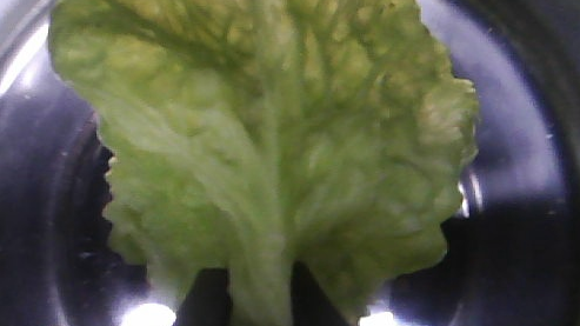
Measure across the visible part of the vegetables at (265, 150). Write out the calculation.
Real size: about 7.6 cm
Endpoints: (120, 254), (430, 33)
Apparent size = sqrt((430 - 120)^2 + (254 - 33)^2) = 381 px
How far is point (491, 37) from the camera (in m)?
0.14
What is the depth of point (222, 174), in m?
0.11
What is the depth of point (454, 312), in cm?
14.6
